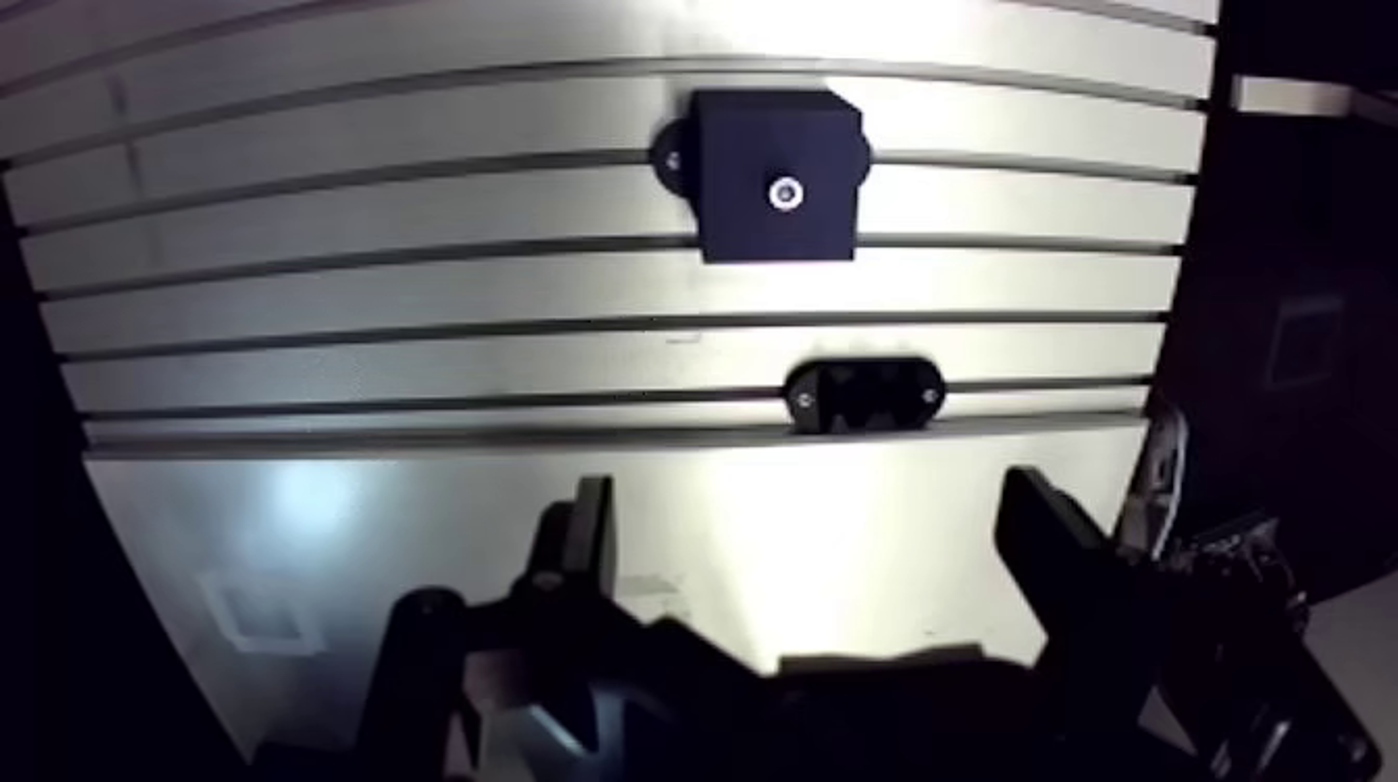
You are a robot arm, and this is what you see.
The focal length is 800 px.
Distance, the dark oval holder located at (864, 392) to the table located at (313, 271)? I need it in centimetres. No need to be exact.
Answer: 34 cm
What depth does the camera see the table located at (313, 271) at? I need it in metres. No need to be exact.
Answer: 0.44 m
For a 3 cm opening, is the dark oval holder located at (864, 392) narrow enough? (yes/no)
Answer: no
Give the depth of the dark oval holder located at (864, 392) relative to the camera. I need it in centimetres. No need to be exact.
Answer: 48 cm
